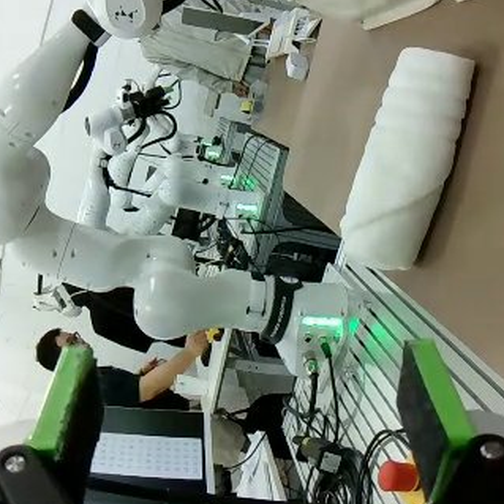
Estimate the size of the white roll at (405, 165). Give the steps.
Real size ~ 21.3 cm
Opposite edges: (372, 267), (443, 53)
Apparent size = sqrt((443 - 372)**2 + (267 - 53)**2) = 225 px
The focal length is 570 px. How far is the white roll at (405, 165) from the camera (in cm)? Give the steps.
Distance = focal length * real size / apparent size = 570 * 21.3 / 225 = 54.0 cm
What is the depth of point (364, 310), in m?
0.99
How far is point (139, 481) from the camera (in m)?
1.19
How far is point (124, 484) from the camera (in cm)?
64.7
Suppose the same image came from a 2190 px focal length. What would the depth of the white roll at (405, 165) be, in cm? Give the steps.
Distance = focal length * real size / apparent size = 2190 * 21.3 / 225 = 207.3 cm
